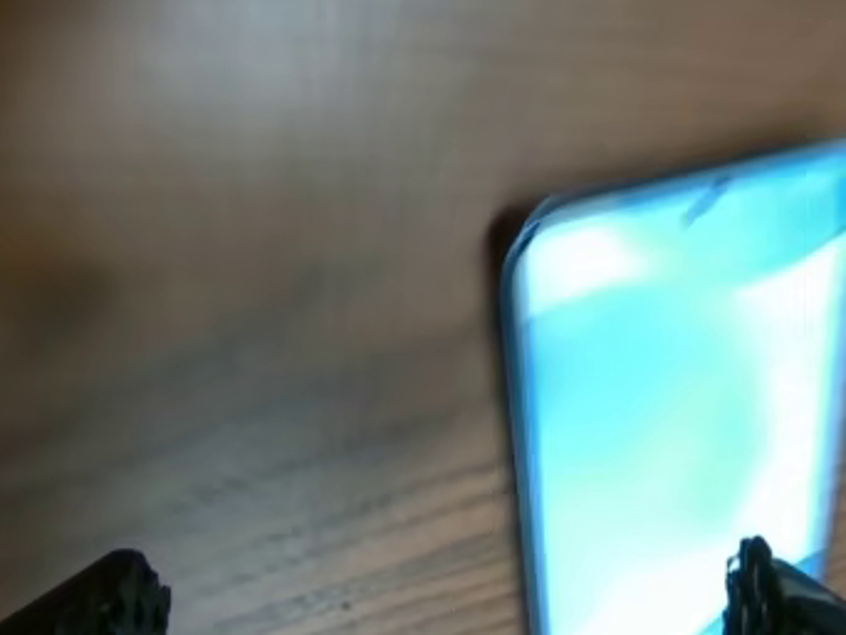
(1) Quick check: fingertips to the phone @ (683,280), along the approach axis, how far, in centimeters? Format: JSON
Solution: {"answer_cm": 6.2}
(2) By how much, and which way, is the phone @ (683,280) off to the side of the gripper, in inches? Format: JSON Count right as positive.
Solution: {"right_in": 1.7}
